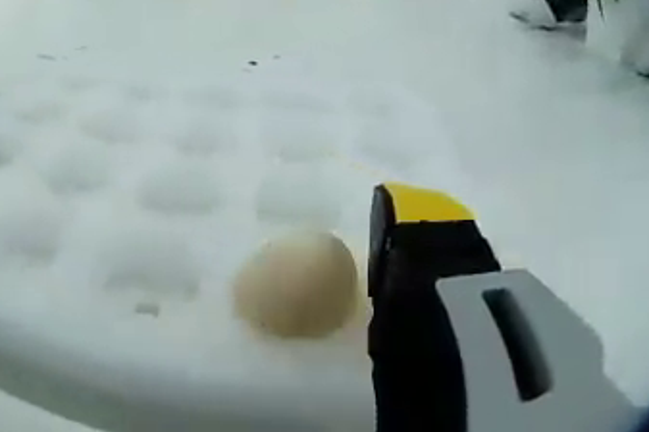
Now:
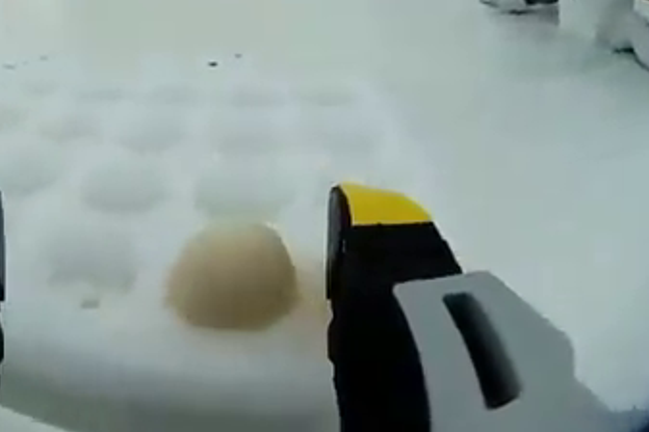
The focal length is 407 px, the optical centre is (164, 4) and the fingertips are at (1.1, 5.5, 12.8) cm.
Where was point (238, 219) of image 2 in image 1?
[301, 227]
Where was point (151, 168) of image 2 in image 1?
[204, 171]
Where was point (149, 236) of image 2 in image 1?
[208, 241]
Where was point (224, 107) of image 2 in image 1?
[272, 110]
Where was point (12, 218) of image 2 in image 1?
[62, 220]
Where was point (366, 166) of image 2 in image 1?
[410, 173]
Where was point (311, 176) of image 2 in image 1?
[355, 183]
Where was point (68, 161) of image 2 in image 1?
[117, 160]
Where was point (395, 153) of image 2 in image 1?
[437, 163]
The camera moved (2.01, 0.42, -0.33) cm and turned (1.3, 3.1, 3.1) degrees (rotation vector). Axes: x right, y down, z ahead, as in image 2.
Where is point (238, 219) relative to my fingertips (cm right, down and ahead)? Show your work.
Same point in image 1: (301, 227)
Lens distortion: too large to triangulate
Depth ≈ 14.6 cm
Right of the camera ≈ 3.0 cm
Down from the camera ≈ 8.7 cm
Offset = (right, down, depth) - fingertips = (3.0, 8.7, 14.6) - (1.1, 5.5, 12.8) = (1.9, 3.2, 1.8) cm
Between the fingers? no
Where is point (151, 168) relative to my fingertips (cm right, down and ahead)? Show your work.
Same point in image 1: (204, 171)
Lens distortion: too large to triangulate
Depth ≈ 19.0 cm
Right of the camera ≈ -0.7 cm
Down from the camera ≈ 8.1 cm
Offset = (right, down, depth) - fingertips = (-0.7, 8.1, 19.0) - (1.1, 5.5, 12.8) = (-1.8, 2.6, 6.2) cm
Between the fingers? no
